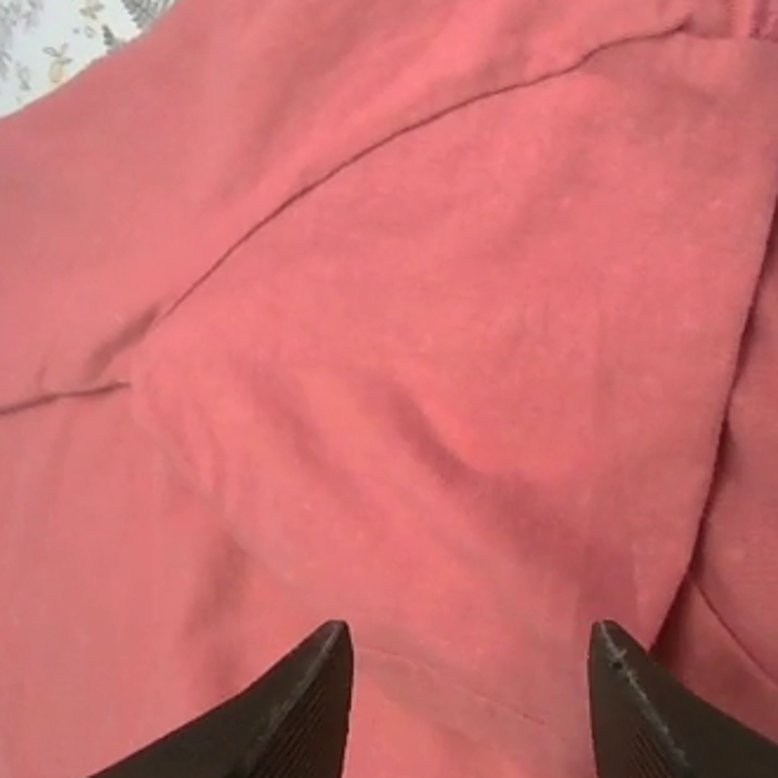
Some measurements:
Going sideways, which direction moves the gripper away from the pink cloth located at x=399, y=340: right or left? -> Right.
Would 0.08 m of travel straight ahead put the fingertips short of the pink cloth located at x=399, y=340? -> Yes.
